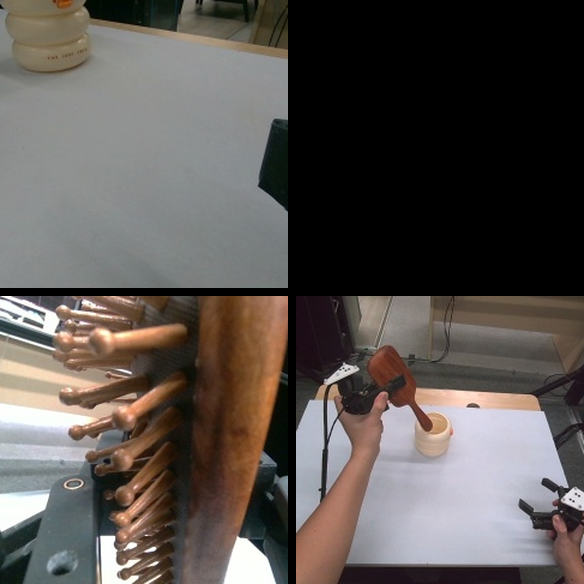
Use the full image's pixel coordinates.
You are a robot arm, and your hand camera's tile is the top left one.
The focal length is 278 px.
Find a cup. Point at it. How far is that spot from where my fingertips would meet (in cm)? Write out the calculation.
Where the fingertips would meet: at (125, 151), depth ≈ 11.2 cm
Cup: at (50, 26), depth ≈ 30.6 cm
Ahead = object depth − fingertip depth = 30.6 − 11.2 = 19.4 cm
Right of the fingertips ≈ -6.8 cm
Down from the fingertips ≈ -12.7 cm
Distance = √(ahead² + right² + down²) = √(19.4² + (-6.8)² + (-12.7)²) = 24.2 cm
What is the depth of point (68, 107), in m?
0.272
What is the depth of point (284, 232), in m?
0.151
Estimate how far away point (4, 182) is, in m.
0.193
